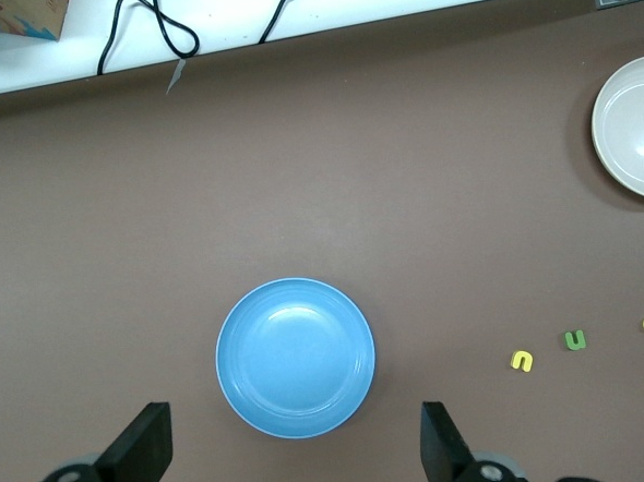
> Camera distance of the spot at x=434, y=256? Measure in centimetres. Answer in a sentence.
The spot at x=434, y=256 appears at a camera distance of 55.5 centimeters.
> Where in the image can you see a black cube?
I can't see the black cube here.
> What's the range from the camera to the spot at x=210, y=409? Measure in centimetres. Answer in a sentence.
The camera is separated from the spot at x=210, y=409 by 53.7 centimeters.
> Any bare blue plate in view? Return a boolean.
True
